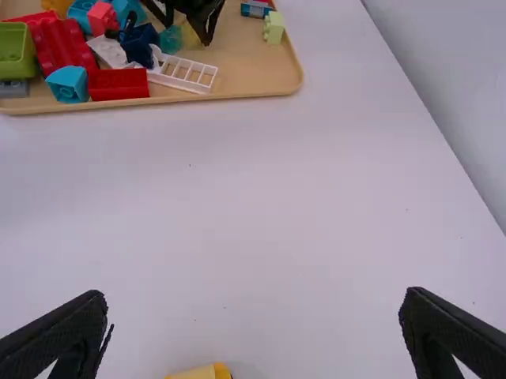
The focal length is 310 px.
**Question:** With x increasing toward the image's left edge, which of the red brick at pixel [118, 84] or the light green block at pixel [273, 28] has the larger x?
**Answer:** the red brick

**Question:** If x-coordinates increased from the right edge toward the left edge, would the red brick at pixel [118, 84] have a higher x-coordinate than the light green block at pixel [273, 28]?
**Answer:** yes

